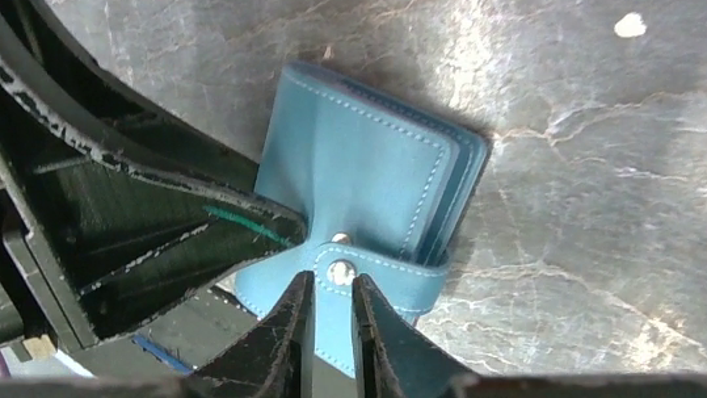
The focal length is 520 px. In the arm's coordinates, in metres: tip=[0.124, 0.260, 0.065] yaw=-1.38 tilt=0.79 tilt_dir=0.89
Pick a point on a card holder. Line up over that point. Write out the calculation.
Card holder: at (381, 175)
Where the gripper would land: (381, 252)
Error right in the picture ≈ -0.003 m
Error up in the picture ≈ 0.025 m
Picture right, in the arm's axes = (cos(yaw), sin(yaw)) = (cos(-1.38), sin(-1.38)) = (0.190, -0.982)
Picture up, in the arm's axes = (-sin(yaw), cos(yaw)) = (0.982, 0.190)
Move = error right * picture right + error up * picture up = -0.003 * (0.190, -0.982) + 0.025 * (0.982, 0.190) = (0.024, 0.008) m
Target = tip + move = (0.124, 0.260) + (0.024, 0.008) = (0.148, 0.268) m
Length of the move = sqrt(0.024^2 + 0.008^2) = 0.025 m
Lined up already (within 0.02 m)? 0.025 >= 0.02, so no
